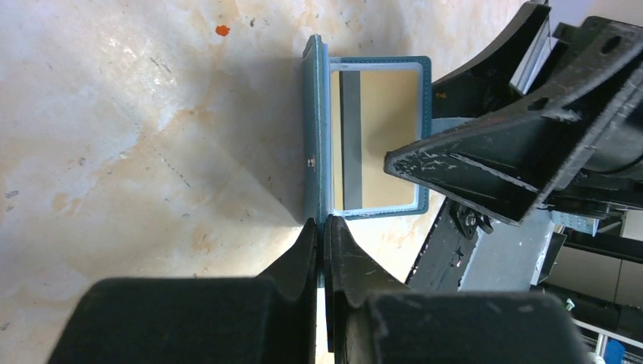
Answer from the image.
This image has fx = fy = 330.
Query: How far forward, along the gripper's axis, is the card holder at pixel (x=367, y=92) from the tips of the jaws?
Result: roughly 6.9 centimeters
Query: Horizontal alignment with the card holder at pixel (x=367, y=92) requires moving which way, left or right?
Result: right
